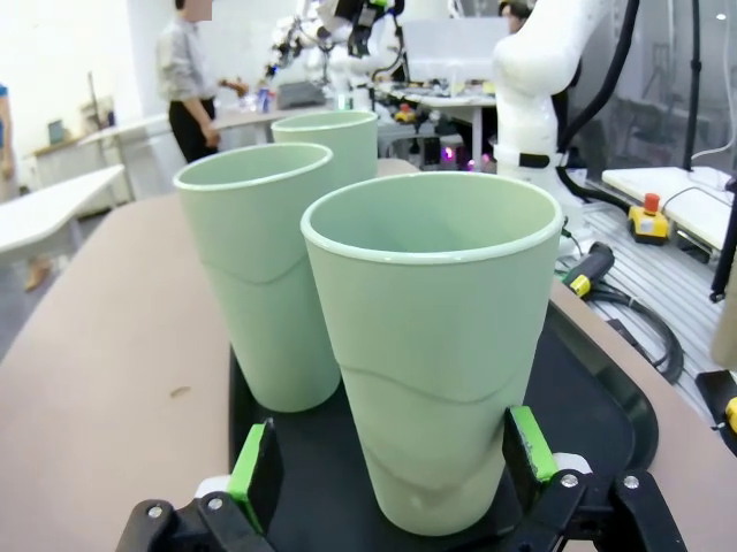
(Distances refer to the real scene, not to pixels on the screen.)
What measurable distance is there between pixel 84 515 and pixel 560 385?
0.331m

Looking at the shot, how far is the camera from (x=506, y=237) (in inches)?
6.06

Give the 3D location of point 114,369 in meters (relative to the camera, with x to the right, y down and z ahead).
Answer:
(-0.221, 0.076, 0.315)

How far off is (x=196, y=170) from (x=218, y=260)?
6.3 cm

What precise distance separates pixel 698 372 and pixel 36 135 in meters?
5.311

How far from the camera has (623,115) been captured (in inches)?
113.59

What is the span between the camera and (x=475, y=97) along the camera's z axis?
2.077 metres

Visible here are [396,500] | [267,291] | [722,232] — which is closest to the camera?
[396,500]

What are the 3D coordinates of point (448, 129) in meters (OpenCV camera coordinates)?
(0.530, -1.009, 2.598)

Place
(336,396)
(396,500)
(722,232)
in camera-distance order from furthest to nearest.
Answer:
(722,232) > (336,396) > (396,500)

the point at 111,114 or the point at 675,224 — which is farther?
the point at 111,114

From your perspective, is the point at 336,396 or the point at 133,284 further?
the point at 133,284

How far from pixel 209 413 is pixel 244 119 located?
1.819 meters

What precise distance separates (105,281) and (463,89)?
2106mm

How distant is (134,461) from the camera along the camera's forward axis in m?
0.233

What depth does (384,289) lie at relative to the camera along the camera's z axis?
0.350 ft

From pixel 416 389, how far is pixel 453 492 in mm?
67

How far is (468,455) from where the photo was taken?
0.467 feet

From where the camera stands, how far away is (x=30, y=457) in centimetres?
22.5

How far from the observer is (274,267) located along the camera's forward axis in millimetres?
202

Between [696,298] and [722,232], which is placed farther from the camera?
[722,232]

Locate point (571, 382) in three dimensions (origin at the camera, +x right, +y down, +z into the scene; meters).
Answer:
(0.145, 0.071, 0.269)

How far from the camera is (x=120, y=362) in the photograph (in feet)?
1.062
